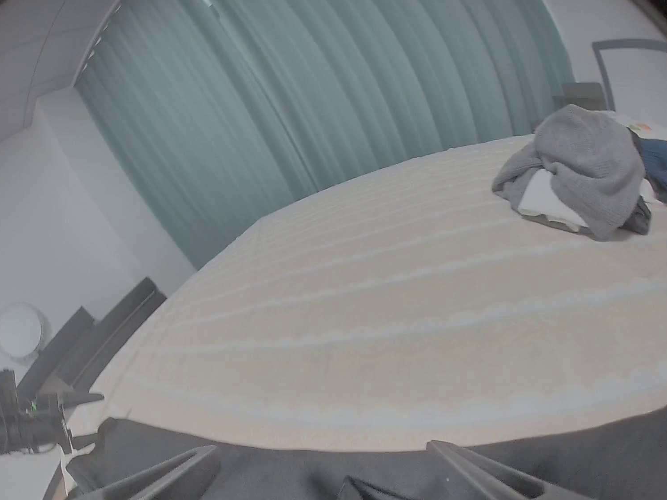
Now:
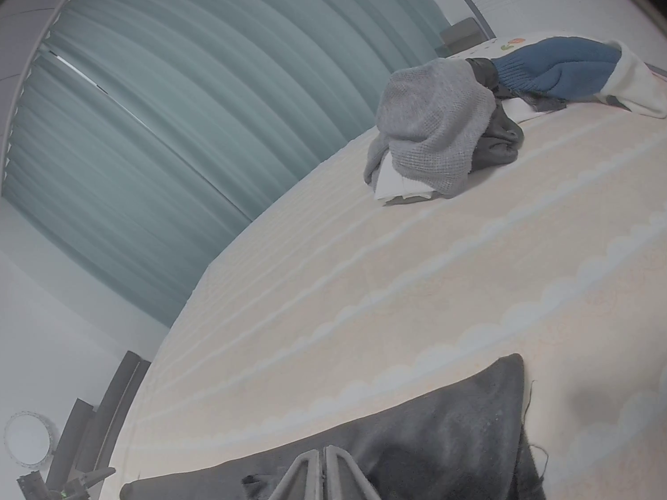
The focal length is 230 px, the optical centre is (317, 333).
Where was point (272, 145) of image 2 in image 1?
[366, 123]
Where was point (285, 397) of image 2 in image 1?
[416, 384]
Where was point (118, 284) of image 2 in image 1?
[159, 209]
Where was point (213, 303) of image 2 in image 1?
[269, 252]
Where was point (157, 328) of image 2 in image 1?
[183, 264]
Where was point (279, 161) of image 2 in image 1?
[367, 141]
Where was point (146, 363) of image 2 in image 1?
[161, 295]
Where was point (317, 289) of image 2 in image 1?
[448, 271]
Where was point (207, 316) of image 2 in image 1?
[260, 263]
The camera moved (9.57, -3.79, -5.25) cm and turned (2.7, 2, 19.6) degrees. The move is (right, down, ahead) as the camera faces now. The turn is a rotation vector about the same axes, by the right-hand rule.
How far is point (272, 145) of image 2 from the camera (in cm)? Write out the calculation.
In image 1: (366, 123)
Lens distortion: too large to triangulate
Estimated depth: about 105.9 cm
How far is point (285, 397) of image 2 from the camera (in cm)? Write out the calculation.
In image 1: (416, 384)
Lens distortion: small
With the camera's turn undone = (416, 384) rotated by (-2.7, -2, -19.6) degrees = (421, 360)
Parallax in x = 421 - 285 = 136 px
Pixels from centre = 421 - 317 = 104 px
Depth = (focal length * move right - pixels from centre * move ahead) / parallax = (230 * 9.57 - 104 * (-5.25)) / 136 = (2201.1 - (-546)) / 136 = 2747.1 / 136 = 20.2 cm
